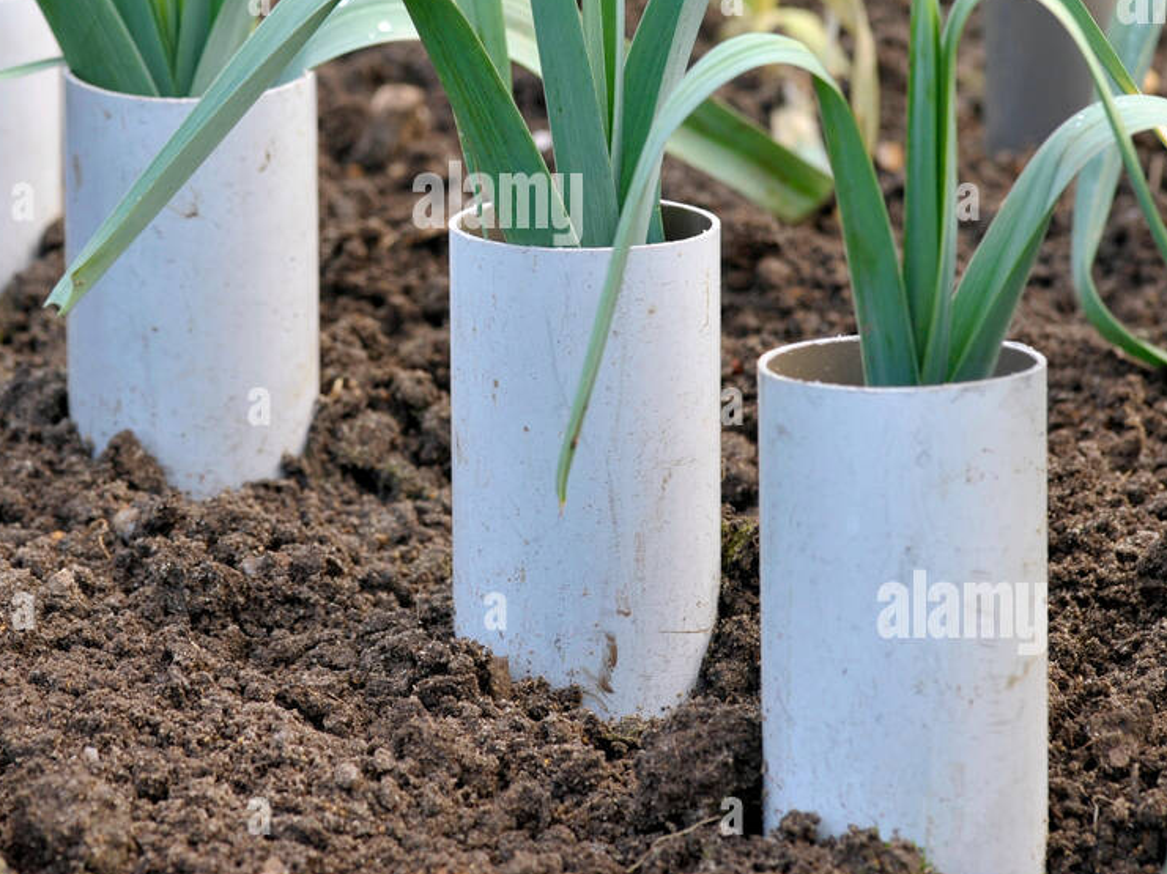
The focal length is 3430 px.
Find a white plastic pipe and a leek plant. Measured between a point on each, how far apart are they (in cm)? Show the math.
White plastic pipe: at (904, 605), depth ≈ 81.2 cm
Leek plant: at (920, 260), depth ≈ 82.4 cm
Offset in the image plane ≈ 8.2 cm
Depth offset = 82.4 − 81.2 = 1.2 cm
Total distance = √(offset in the image plane² + depth offset²) = √(8.2² + 1.2²) = 8.3 cm
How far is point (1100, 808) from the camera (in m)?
0.86
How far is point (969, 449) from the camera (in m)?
0.81
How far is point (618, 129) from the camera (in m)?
0.90
